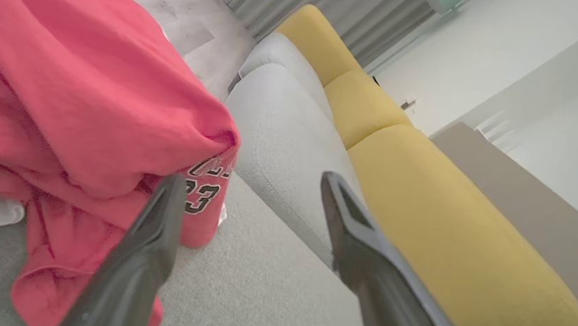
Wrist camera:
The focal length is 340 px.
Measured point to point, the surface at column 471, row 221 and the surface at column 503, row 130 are 1.12 m apart.
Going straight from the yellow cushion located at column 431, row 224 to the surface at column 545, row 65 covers 1.32 m.
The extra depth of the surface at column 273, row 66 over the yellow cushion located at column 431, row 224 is 0.42 m.
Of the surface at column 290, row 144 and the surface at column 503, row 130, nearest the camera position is the surface at column 290, row 144.
